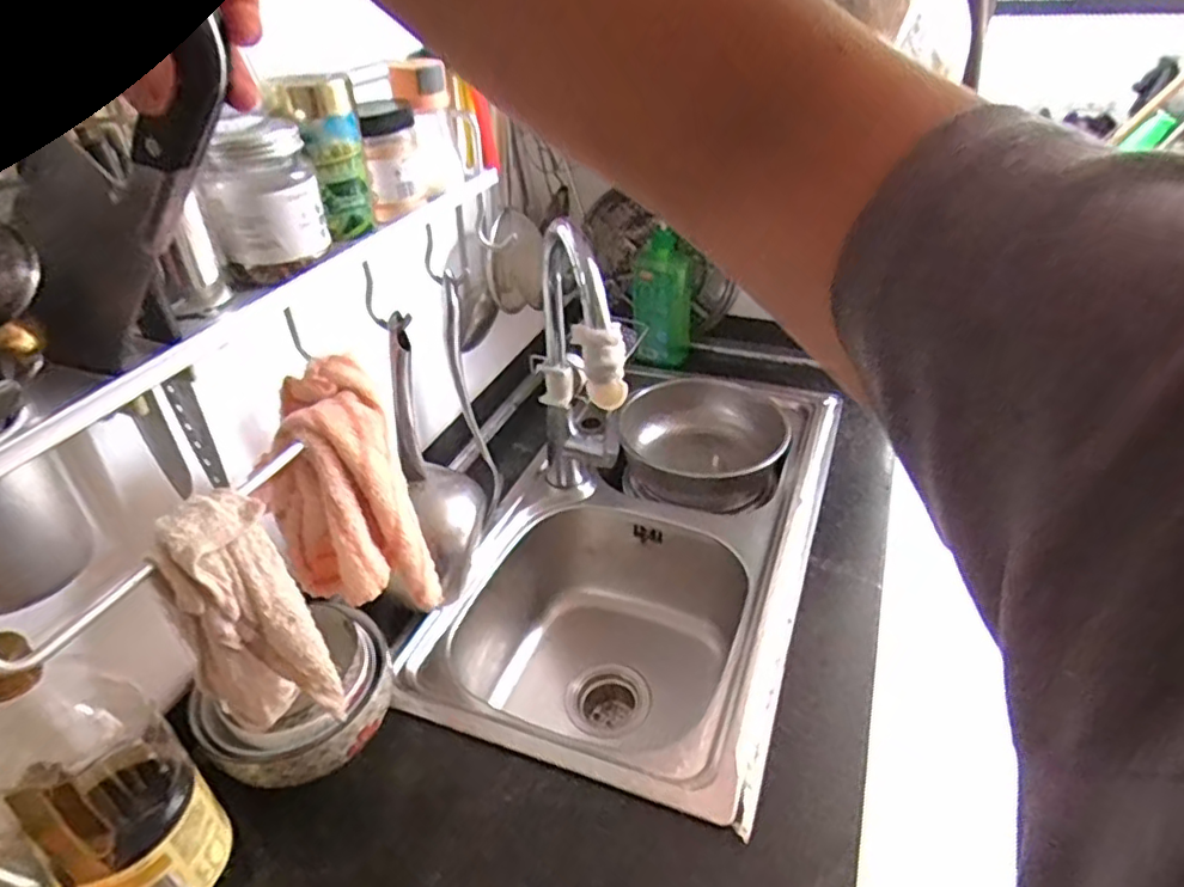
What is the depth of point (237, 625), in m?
0.472
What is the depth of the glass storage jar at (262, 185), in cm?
52.5
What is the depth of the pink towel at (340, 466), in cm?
58.0
